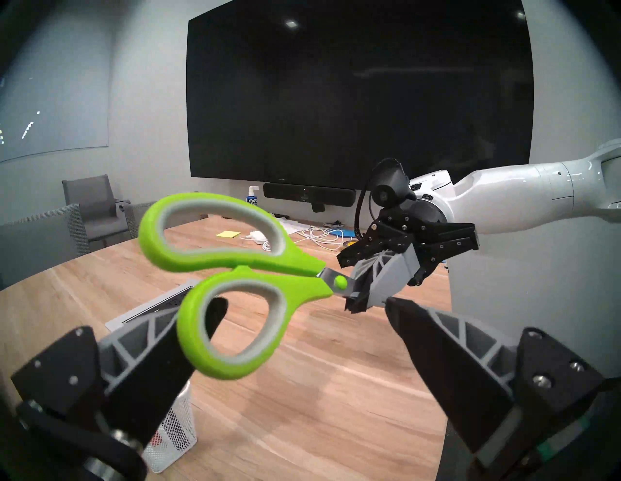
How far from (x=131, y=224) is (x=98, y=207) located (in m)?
1.522

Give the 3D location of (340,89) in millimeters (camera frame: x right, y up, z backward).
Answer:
(127, 611, -918)

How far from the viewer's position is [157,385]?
2.46 inches

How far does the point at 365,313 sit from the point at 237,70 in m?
1.255

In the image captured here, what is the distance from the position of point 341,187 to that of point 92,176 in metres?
2.402

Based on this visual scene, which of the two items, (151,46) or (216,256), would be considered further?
(151,46)

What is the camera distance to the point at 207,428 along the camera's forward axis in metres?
0.260

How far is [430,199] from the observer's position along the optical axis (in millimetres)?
278

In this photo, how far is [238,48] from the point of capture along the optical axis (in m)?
1.045

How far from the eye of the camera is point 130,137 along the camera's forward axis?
1786 millimetres

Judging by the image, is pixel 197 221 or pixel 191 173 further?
pixel 191 173

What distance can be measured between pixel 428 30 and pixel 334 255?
912mm

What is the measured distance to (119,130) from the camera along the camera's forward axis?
1.840m

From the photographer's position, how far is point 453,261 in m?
1.030

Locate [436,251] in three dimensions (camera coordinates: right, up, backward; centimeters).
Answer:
(11.9, -1.2, -21.4)

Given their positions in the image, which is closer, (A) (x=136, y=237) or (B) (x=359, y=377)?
(B) (x=359, y=377)

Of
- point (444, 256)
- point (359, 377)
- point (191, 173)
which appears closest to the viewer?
point (444, 256)

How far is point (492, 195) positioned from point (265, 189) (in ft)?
3.377

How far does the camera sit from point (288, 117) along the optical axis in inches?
41.14

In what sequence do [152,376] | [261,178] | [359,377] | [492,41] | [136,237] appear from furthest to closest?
[261,178] > [136,237] > [492,41] > [359,377] > [152,376]

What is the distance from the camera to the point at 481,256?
3.196ft

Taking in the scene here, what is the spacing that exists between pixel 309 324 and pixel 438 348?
42.7 cm

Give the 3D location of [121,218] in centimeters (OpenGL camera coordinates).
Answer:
(-176.7, 18.7, -201.0)
